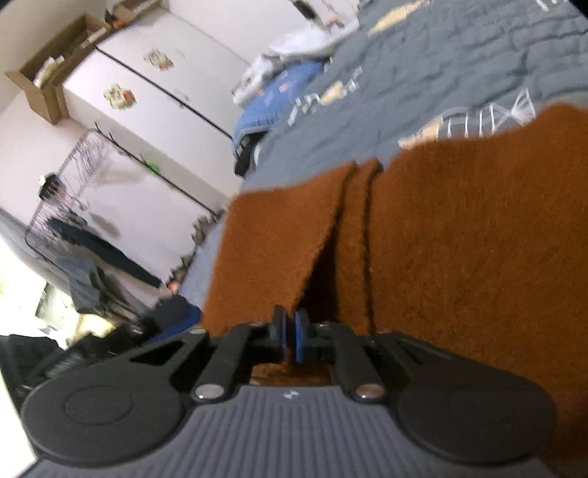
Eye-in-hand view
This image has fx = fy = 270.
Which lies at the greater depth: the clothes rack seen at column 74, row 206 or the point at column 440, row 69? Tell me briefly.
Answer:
The clothes rack seen at column 74, row 206 is further away.
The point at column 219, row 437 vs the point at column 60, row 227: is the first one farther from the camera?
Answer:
no
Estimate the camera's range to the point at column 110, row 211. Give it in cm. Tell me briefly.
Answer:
Close to 178.2cm.
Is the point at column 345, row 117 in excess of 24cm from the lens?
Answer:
yes
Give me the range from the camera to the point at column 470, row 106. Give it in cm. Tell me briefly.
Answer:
The camera is 18.1cm from the point at column 470, row 106.
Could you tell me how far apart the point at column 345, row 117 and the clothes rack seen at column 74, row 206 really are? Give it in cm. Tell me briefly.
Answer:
Approximately 200.5cm.
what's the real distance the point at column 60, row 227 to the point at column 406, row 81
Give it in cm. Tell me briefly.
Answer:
Best guess: 191.1cm.
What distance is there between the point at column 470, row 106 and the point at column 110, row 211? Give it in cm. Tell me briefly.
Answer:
224.0cm
